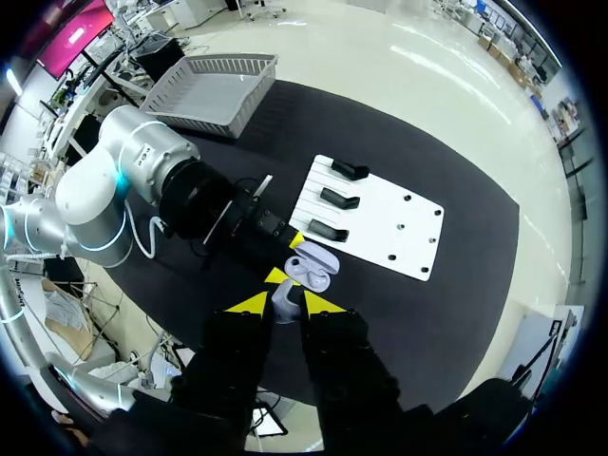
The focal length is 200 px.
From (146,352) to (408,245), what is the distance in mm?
1690

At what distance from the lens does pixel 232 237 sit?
20.9 cm

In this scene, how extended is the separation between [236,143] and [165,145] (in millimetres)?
234

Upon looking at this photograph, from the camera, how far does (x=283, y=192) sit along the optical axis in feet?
1.229

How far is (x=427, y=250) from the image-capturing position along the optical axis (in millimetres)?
329

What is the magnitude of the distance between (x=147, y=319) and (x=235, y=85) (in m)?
1.422

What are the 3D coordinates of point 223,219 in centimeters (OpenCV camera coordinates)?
(-7.2, -0.2, 20.2)

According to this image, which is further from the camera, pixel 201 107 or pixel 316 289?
pixel 201 107

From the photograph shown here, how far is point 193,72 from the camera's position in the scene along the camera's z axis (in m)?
0.460

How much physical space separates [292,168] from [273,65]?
0.871 ft

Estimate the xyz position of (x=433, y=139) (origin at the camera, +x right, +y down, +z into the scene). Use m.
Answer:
(0.348, -0.205, 0.376)

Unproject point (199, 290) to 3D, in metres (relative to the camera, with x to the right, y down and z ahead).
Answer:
(-0.186, 0.136, 0.352)

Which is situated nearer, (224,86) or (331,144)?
(331,144)

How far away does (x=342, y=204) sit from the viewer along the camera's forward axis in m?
0.338

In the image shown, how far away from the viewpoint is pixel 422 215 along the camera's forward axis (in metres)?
0.342

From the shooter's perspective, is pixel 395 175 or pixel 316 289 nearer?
pixel 316 289

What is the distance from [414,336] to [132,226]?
2.258 feet

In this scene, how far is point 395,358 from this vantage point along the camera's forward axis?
0.302m

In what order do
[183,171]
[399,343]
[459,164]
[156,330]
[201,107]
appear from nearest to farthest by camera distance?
[183,171] < [399,343] < [459,164] < [201,107] < [156,330]

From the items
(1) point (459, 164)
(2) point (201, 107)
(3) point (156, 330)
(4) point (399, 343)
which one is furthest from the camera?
(3) point (156, 330)

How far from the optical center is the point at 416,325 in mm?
311

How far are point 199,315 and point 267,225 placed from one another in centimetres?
28.1

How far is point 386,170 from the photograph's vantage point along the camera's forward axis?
0.369 metres
